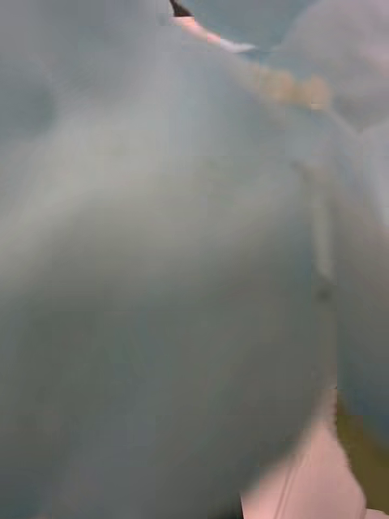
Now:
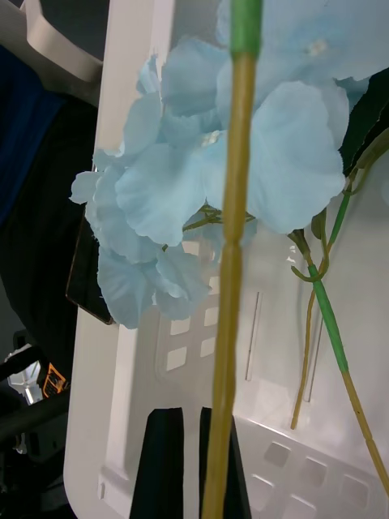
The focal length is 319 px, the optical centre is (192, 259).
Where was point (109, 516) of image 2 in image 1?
out of view
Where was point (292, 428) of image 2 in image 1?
out of view
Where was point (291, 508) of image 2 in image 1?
out of view
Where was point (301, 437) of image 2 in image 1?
out of view
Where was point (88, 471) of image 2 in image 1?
out of view
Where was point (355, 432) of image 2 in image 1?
out of view
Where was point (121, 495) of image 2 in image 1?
out of view
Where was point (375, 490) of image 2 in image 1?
out of view
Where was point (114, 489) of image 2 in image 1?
out of view
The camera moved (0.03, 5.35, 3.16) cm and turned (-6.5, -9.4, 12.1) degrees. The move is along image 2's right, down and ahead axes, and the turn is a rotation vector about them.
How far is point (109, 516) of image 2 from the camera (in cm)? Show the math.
In image 1: out of view, so can't triangulate
Depth by eye ≈ 36.0 cm
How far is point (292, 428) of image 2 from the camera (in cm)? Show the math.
In image 1: out of view, so can't triangulate
Depth by eye ≈ 24.0 cm
